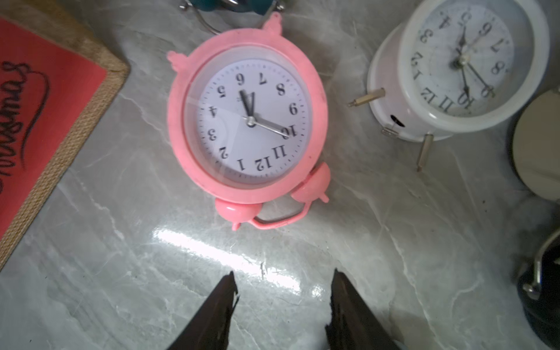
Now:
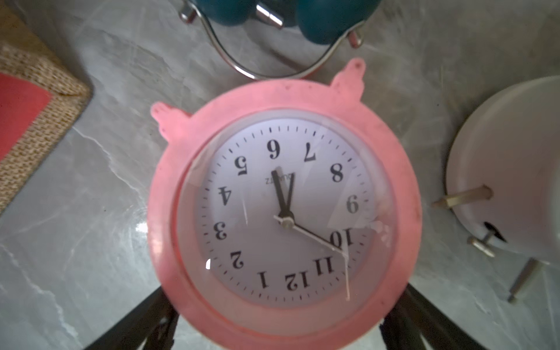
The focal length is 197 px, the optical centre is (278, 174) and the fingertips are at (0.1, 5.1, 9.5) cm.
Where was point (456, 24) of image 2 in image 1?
out of view
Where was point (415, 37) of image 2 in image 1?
[333, 5]
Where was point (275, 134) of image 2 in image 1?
[240, 69]
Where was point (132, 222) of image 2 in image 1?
[157, 151]
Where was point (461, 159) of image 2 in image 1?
[371, 78]
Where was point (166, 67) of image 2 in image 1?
[174, 47]
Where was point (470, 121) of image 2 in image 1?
[375, 53]
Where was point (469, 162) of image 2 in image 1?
[374, 77]
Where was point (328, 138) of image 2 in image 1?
[273, 68]
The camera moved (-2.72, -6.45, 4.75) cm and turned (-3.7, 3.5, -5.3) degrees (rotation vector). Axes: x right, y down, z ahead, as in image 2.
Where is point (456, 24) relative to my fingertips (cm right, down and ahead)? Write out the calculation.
Same point in image 1: out of view, so can't triangulate
Depth ≈ 10.5 cm
Right of the camera ≈ 9.5 cm
Down from the camera ≈ -7.5 cm
Offset = (right, down, depth) - fingertips = (9.5, -7.5, 10.5) - (0.1, 5.1, 9.5) = (9.4, -12.6, 1.0) cm
Is that point where the fingertips would close? no
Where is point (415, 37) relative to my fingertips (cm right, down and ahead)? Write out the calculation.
Same point in image 1: (333, 5)
Lens distortion: small
Without the rotation = (333, 5) rotated by (3.7, -3.5, 5.3) degrees = (340, -9)
Disparity in x = 340 - 415 = -75 px
Pixels from centre = 340 - 278 = 62 px
Depth = (focal length × move right - pixels from centre × move ahead) / disparity = (197 × (-2.72) - 62 × 4.75) / (-75) = (-535.84 - 294.5) / (-75) = -830.34 / (-75) = 11.1 cm
Right of the camera ≈ 7.8 cm
Down from the camera ≈ -7.2 cm
Offset = (right, down, depth) - fingertips = (7.8, -7.2, 11.1) - (0.1, 5.1, 9.5) = (7.7, -12.3, 1.6) cm
Is that point where the fingertips would close? no
